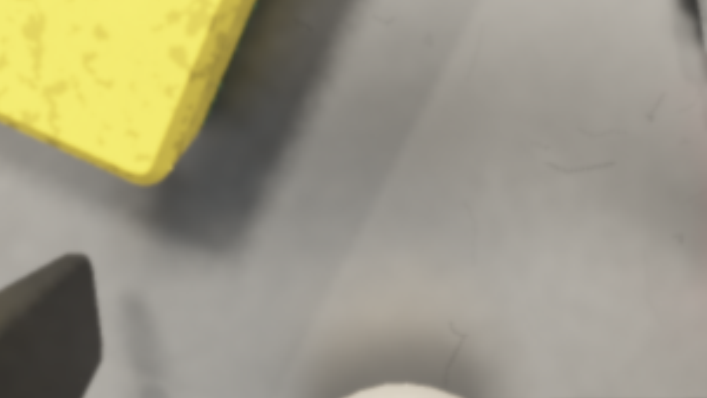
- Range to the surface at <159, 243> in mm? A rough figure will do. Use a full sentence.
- In this image, the depth of the surface at <159, 243> is roughly 146 mm.
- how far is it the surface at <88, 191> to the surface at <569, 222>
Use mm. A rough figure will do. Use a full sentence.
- In the real scene, the surface at <88, 191> and the surface at <569, 222> are separated by 75 mm, point to point.
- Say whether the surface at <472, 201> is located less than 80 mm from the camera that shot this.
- No.
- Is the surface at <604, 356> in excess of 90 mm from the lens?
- Yes.
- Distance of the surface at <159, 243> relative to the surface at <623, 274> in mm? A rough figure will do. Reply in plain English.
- Straight-line distance, the surface at <623, 274> to the surface at <159, 243>: 74 mm.
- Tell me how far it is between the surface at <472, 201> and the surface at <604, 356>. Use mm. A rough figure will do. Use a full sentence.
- Between the surface at <472, 201> and the surface at <604, 356>, the distance is 35 mm.
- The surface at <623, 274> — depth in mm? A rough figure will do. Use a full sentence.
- The camera sees the surface at <623, 274> at a depth of 145 mm.
